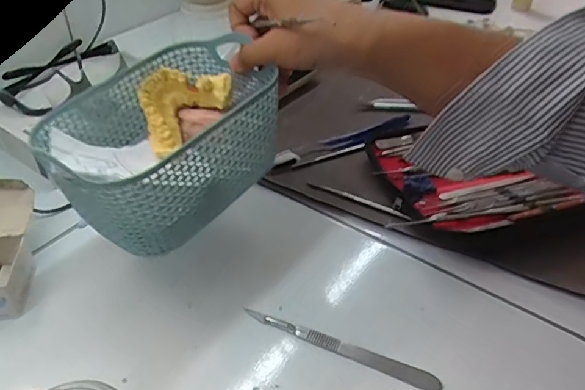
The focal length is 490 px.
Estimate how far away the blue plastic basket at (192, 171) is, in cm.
36.7
